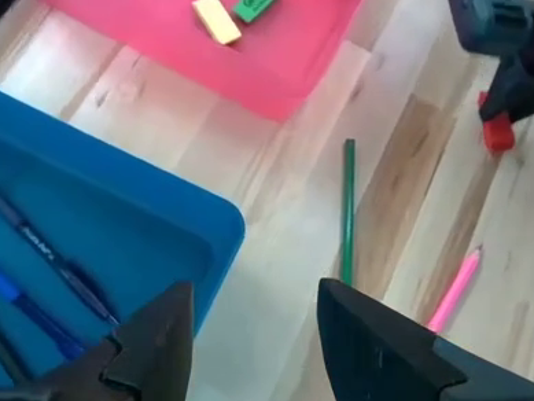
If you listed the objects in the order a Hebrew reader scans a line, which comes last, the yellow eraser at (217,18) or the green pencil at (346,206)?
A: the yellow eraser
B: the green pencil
A
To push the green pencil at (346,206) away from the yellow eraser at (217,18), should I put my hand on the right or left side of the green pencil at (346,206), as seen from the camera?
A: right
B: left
B
